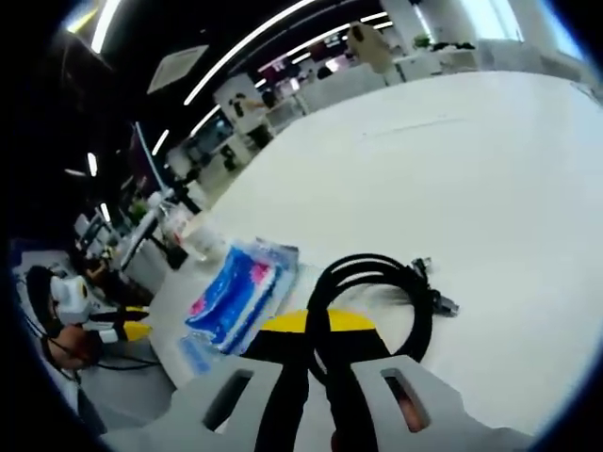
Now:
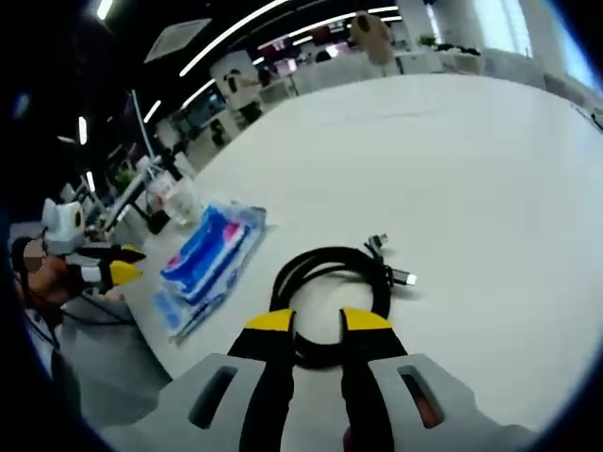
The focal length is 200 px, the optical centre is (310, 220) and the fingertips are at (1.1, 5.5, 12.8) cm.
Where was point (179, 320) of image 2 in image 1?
[212, 369]
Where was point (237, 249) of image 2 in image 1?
[270, 293]
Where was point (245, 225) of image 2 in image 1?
[276, 266]
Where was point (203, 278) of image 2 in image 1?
[235, 326]
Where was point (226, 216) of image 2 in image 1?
[253, 256]
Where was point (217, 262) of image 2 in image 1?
[248, 308]
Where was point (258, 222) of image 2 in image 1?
[290, 262]
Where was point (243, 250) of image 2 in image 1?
[277, 295]
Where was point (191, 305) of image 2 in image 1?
[224, 354]
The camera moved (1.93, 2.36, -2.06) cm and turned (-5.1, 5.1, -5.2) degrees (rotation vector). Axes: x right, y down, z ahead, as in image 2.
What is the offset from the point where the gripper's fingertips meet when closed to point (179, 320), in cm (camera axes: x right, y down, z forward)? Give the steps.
Same point in image 1: (212, 369)
Lens distortion: too large to triangulate
Depth by eye ≈ 18.8 cm
Right of the camera ≈ -16.5 cm
Down from the camera ≈ 12.5 cm
From the fingertips = (right, down, depth) − fingertips = (-16.5, 12.5, 18.8) − (1.1, 5.5, 12.8) = (-17.6, 7.0, 6.0) cm
Between the fingers? no
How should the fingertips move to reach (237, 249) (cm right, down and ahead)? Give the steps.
Same point in image 1: (270, 293)
Lens distortion: too large to triangulate
Depth by eye ≈ 24.2 cm
Right of the camera ≈ -9.3 cm
Down from the camera ≈ 3.6 cm
From the fingertips = (right, down, depth) − fingertips = (-9.3, 3.6, 24.2) − (1.1, 5.5, 12.8) = (-10.4, -1.9, 11.4) cm
Between the fingers? no
